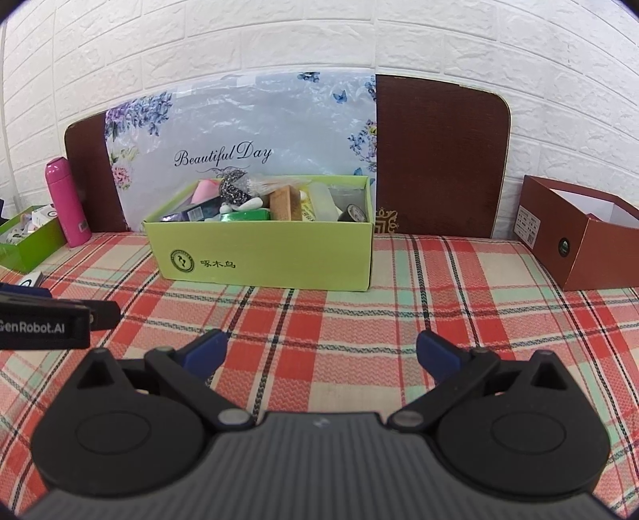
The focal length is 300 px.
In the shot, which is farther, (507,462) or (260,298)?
(260,298)

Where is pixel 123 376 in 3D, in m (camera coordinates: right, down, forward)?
(-0.053, 0.031, 0.063)

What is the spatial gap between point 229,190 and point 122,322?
0.215 m

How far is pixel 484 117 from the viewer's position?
0.357m

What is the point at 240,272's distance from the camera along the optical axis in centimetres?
34.6

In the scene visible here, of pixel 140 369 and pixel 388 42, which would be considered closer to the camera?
pixel 140 369

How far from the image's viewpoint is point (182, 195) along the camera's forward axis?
40.8 centimetres

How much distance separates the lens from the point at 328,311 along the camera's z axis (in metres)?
0.319

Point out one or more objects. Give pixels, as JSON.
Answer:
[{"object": "brown box", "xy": [583, 236]}]

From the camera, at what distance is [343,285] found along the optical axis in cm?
33.9

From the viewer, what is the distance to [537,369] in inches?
2.62

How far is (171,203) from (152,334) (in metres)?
0.192

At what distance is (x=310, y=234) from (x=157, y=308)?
20.8cm

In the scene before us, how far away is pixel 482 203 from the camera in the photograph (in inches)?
16.67

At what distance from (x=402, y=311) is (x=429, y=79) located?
336 millimetres

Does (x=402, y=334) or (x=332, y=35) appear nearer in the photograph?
(x=402, y=334)

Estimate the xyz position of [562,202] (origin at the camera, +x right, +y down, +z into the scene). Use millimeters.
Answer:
(330, -79, 299)

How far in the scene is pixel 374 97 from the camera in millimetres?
365
